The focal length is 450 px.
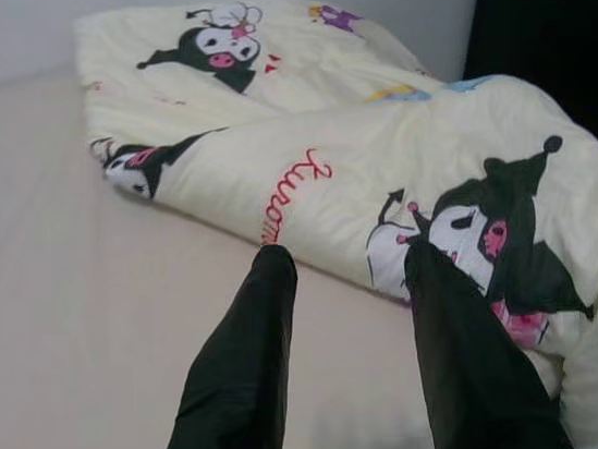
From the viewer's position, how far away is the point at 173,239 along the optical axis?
567 mm

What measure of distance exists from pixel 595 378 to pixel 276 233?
33.1cm

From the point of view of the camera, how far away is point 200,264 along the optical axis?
53.9 cm

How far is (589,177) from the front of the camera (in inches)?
16.27

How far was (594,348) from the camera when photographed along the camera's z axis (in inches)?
14.74

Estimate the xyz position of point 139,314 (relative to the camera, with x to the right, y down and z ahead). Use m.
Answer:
(-0.174, 0.099, 0.500)

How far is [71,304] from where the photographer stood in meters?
0.516

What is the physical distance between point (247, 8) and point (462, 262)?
0.652 m

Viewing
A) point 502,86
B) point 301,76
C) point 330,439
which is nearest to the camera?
point 330,439

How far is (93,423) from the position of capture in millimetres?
429

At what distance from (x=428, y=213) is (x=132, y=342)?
0.337m

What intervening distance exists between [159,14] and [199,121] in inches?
12.26

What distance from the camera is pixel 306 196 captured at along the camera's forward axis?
48.1 cm

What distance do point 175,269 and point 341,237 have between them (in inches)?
8.15

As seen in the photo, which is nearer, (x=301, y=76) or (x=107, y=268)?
(x=107, y=268)

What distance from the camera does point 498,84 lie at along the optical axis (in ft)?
1.760

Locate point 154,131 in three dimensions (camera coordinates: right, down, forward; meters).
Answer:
(-0.203, -0.131, 0.630)

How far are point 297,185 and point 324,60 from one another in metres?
0.351

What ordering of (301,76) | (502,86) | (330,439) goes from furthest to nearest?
1. (301,76)
2. (502,86)
3. (330,439)

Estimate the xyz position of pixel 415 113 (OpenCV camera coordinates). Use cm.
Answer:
(14.4, -13.6, 54.1)

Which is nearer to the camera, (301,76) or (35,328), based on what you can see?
(35,328)

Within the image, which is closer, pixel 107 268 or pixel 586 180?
pixel 586 180

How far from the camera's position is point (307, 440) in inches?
15.94
